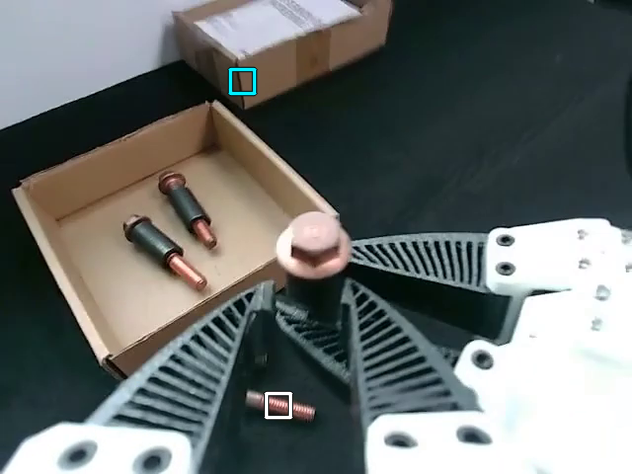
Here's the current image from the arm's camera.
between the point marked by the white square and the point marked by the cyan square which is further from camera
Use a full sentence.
In this photo, of the point marked by the white square and the point marked by the cyan square, the more distant one is the point marked by the cyan square.
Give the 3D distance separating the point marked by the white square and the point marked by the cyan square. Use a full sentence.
Measured in 3D, the distance from the point marked by the white square to the point marked by the cyan square is 299 mm.
